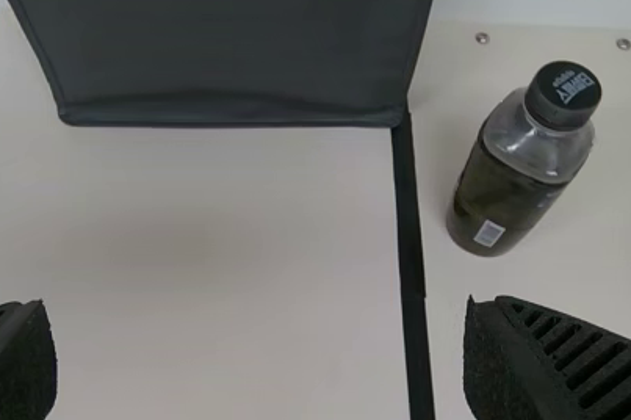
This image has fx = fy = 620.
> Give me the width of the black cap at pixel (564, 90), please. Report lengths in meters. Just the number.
0.037
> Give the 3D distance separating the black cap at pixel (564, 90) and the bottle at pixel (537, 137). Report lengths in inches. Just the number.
1.2
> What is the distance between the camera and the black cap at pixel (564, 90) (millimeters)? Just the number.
351
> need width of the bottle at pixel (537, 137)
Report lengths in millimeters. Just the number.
64
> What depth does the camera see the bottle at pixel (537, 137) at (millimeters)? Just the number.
369
